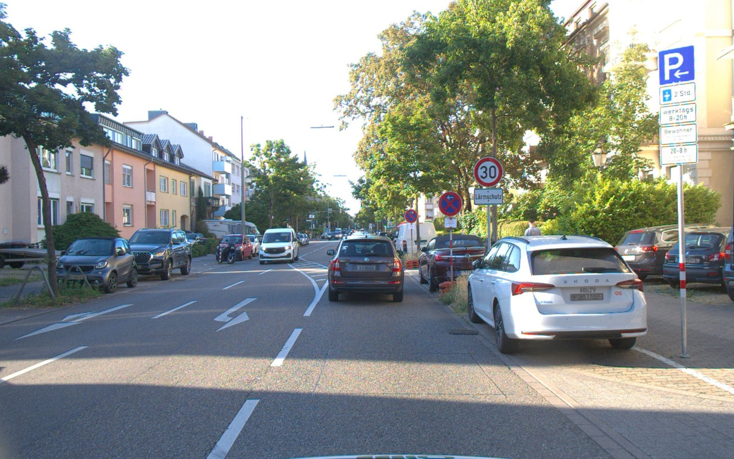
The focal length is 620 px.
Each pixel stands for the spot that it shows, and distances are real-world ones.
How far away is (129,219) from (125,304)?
3831 cm

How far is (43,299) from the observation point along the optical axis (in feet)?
50.1

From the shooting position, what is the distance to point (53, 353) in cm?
852

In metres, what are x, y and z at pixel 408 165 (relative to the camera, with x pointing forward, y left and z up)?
(28.08, -1.63, 2.59)

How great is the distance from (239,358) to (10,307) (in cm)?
967

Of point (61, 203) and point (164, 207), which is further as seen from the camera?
point (164, 207)

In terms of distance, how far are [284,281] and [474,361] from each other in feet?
42.3

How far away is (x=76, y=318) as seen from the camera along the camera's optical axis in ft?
40.6

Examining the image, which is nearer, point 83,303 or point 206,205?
point 83,303

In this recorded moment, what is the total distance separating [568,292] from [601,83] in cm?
594

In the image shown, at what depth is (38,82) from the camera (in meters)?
15.4

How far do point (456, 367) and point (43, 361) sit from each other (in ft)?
17.3

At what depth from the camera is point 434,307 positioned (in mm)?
13041

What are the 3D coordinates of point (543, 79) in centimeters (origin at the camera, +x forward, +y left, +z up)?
(1255, -346, 283)

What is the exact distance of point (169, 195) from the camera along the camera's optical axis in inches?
2379

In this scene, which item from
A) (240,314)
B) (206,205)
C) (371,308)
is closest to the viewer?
(240,314)

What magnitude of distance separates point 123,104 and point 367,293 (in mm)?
8997

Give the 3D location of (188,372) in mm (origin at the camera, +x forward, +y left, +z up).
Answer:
(6922, 2072, -1565)

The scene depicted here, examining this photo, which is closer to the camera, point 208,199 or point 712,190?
point 712,190

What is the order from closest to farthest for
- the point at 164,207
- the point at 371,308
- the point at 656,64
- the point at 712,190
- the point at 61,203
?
1. the point at 656,64
2. the point at 371,308
3. the point at 712,190
4. the point at 61,203
5. the point at 164,207

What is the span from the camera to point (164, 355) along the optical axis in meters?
7.88

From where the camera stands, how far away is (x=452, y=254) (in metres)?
15.1

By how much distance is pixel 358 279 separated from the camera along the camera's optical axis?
13110 mm
